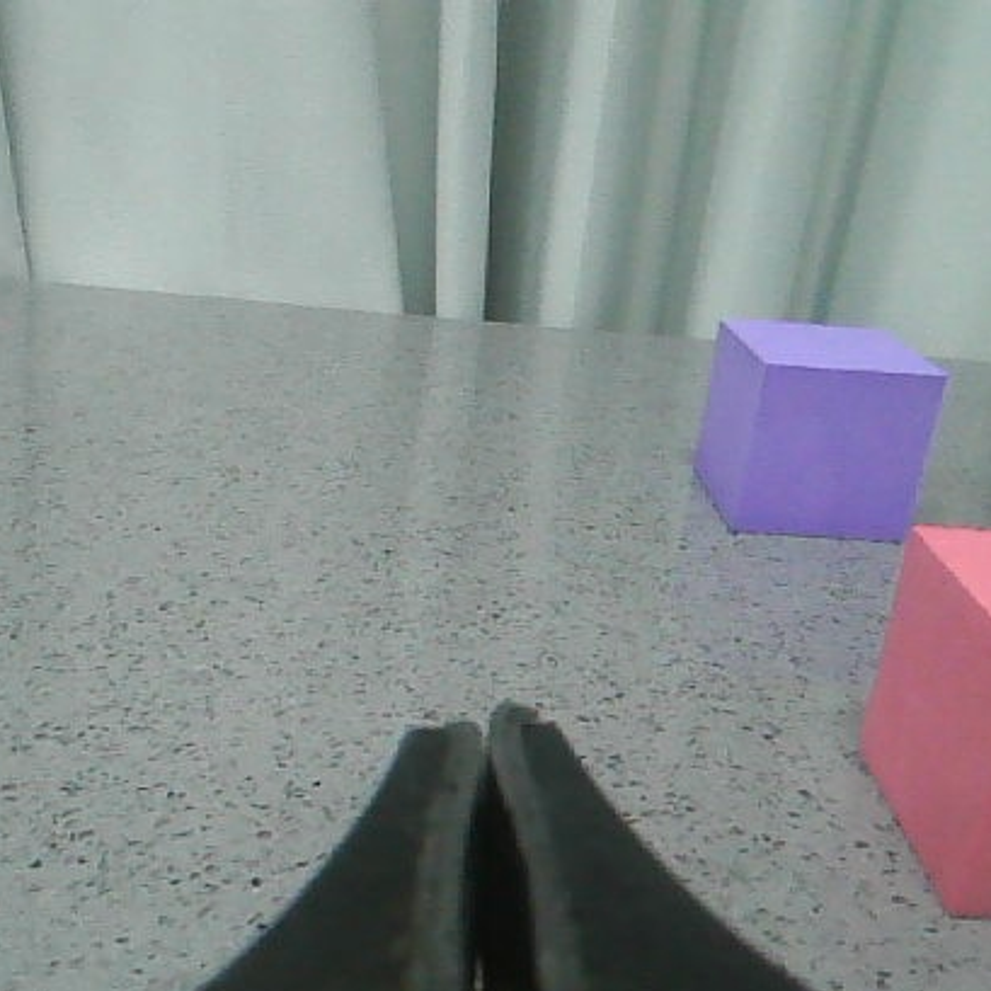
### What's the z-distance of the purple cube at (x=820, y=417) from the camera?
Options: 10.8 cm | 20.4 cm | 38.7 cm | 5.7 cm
38.7 cm

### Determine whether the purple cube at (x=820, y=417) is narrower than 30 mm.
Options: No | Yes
No

